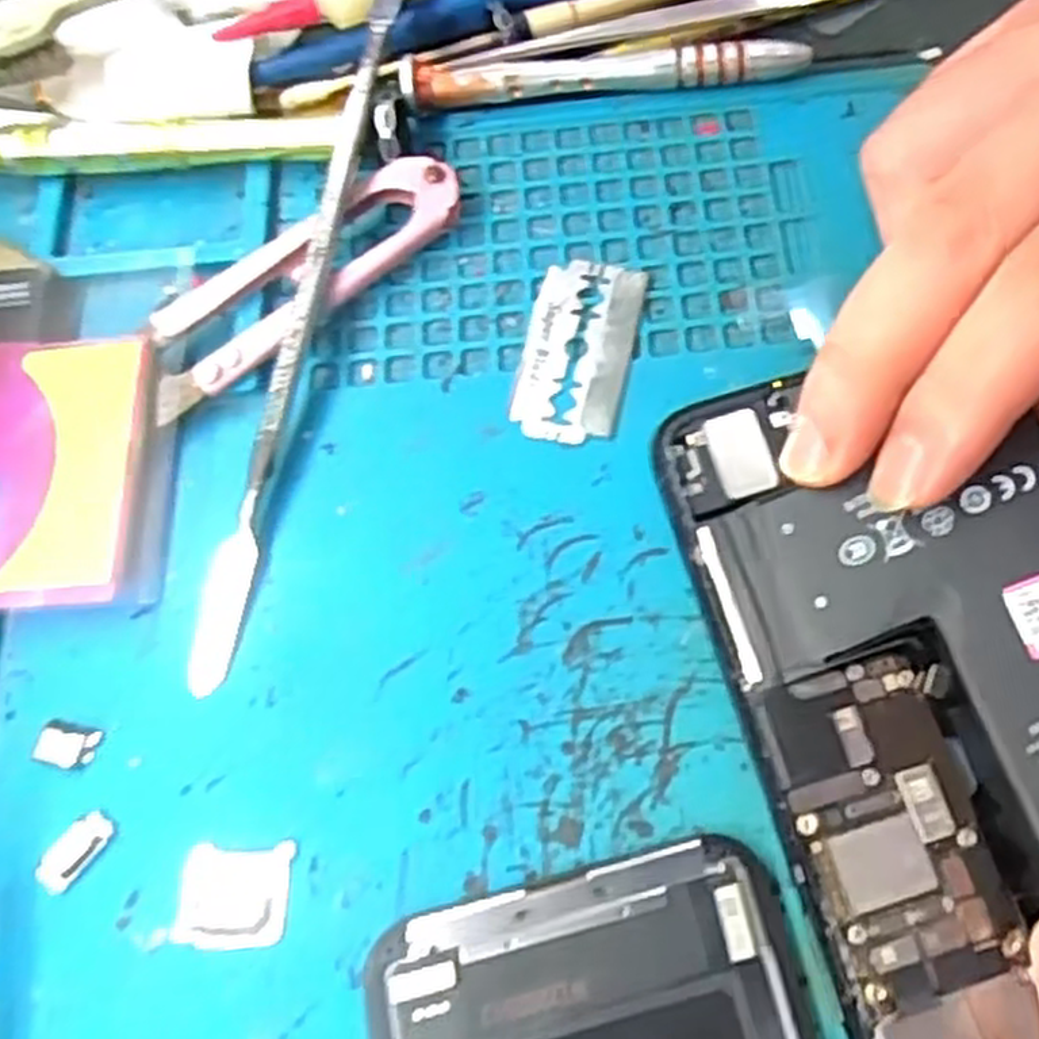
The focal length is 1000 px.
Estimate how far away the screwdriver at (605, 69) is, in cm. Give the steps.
Edge pixels: (399, 90), (812, 58)
Actual span across the line of sight: about 9.6 cm
Span in pixels = sqrt((812 - 399)^2 + (90 - 58)^2) = 414 px
Distance = focal length * actual span / span in pixels = 1000 * 9.6 / 414 = 23.2 cm
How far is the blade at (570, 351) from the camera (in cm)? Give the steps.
Edge pixels: (600, 264), (557, 444)
Actual span across the line of sight: about 3.9 cm
Span in pixels = sqrt((600 - 557)^2 + (444 - 264)^2) = 185 px
Distance = focal length * actual span / span in pixels = 1000 * 3.9 / 185 = 21.1 cm
